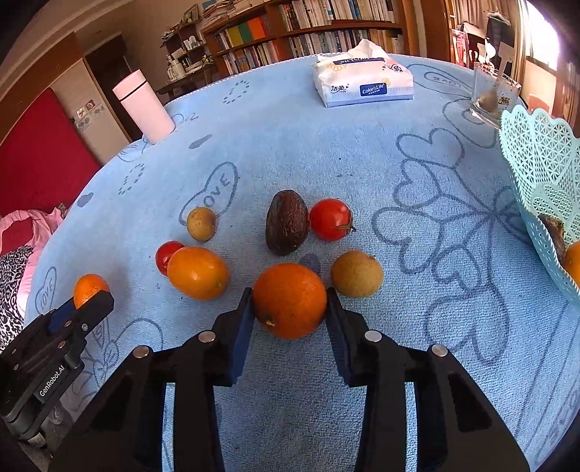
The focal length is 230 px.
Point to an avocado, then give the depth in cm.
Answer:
[287,222], 12.8 cm

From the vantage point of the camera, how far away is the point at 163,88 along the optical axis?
191.2 cm

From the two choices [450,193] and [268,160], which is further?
[268,160]

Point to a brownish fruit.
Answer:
(357, 274)

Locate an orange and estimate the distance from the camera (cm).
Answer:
(198, 272), 12.5 cm

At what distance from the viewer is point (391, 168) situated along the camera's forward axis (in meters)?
0.17

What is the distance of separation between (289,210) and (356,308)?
0.07m

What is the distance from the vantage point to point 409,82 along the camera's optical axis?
0.21 m

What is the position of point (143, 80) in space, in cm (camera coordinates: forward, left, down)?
(27.0, 26.8, -28.7)

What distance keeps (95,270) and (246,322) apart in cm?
23.6

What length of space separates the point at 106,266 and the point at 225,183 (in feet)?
0.56

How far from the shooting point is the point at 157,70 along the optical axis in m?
2.17

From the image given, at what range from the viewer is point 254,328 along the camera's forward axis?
0.411ft

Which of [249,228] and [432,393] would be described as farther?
[249,228]

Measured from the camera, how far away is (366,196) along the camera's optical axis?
0.521 ft

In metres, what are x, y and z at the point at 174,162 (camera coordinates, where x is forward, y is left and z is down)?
(0.266, 0.157, -0.100)

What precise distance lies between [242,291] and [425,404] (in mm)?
122

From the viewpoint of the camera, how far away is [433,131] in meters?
0.18

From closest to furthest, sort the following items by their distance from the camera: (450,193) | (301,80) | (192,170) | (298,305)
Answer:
(298,305) < (450,193) < (192,170) < (301,80)

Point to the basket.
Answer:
(539, 163)

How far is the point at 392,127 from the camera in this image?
0.19 metres
